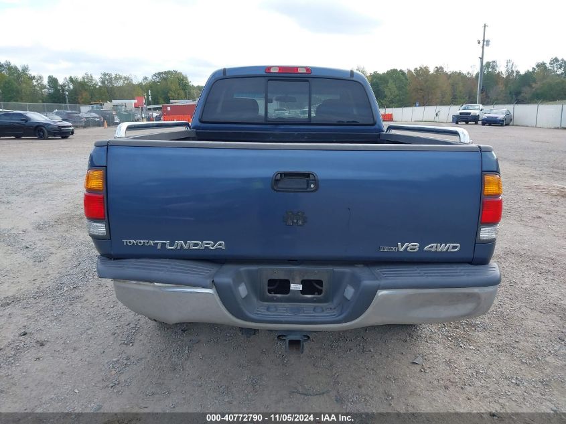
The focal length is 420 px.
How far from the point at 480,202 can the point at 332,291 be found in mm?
982

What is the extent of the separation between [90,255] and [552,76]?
9591cm

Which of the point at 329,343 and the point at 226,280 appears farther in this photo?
the point at 329,343

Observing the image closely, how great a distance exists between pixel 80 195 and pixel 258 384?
7.04 metres

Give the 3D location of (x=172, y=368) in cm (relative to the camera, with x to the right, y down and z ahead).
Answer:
(-80, 113, 301)

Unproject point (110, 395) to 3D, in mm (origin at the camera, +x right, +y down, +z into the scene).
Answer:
(-1126, 1195, 2703)

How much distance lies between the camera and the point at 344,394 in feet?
9.00

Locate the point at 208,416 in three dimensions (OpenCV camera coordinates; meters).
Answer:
(-0.45, 1.25, 2.54)

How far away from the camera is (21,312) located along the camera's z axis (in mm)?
3752

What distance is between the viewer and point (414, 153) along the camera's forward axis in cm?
233

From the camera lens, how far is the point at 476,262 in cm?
248

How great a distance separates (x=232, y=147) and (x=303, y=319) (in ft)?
3.48

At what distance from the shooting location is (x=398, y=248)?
242cm

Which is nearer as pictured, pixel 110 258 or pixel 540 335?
pixel 110 258

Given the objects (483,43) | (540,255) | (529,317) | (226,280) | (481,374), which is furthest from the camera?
(483,43)

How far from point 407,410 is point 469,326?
1311 mm

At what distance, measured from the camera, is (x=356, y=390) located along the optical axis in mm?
2785

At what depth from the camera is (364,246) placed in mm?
2410

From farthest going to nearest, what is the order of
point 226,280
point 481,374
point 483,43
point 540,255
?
1. point 483,43
2. point 540,255
3. point 481,374
4. point 226,280

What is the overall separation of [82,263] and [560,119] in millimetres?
38857

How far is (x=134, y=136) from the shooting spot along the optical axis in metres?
2.99

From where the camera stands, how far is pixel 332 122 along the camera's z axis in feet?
14.5

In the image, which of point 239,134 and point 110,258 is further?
point 239,134
